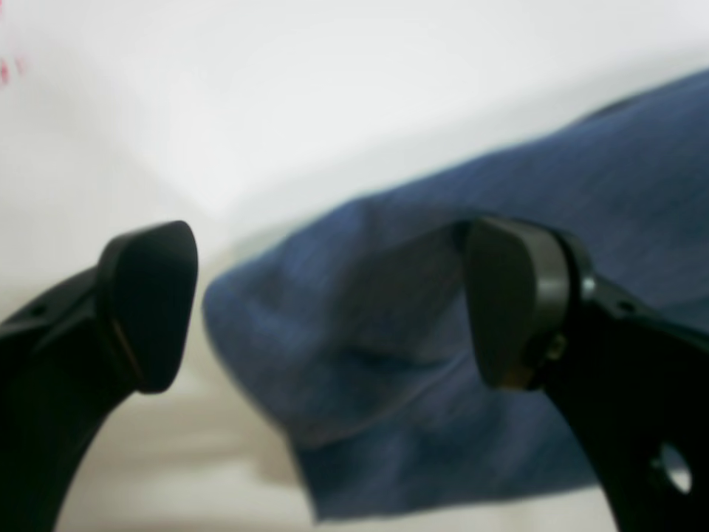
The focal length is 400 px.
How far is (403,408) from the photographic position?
16.6cm

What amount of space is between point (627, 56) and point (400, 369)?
132 millimetres

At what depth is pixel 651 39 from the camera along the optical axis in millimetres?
128

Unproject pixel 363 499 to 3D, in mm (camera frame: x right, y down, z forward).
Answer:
(4, 106, 180)

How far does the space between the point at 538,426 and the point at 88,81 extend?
24.9 centimetres

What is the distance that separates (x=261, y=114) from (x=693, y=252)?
155 millimetres

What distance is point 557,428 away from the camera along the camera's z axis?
0.151 m

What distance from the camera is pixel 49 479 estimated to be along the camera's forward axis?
6.2cm

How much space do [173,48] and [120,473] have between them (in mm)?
252

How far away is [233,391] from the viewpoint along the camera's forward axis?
202 millimetres

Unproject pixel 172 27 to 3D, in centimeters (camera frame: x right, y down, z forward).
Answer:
(-7.8, -10.2, 16.9)

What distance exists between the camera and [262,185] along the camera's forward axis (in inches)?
6.85

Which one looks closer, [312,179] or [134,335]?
[134,335]

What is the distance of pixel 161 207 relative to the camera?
0.190 metres

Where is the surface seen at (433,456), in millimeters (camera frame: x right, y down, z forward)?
(34, 81, 171)

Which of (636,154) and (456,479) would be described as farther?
(456,479)

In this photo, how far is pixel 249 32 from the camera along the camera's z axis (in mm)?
161

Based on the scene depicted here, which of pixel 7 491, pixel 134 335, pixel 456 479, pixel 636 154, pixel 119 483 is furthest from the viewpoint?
pixel 119 483

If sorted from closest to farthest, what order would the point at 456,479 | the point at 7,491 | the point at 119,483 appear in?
the point at 7,491
the point at 456,479
the point at 119,483

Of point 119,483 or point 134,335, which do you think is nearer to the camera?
point 134,335

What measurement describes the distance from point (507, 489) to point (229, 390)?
0.136m

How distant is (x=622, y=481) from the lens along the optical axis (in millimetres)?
66

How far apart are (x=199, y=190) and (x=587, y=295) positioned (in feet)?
0.537
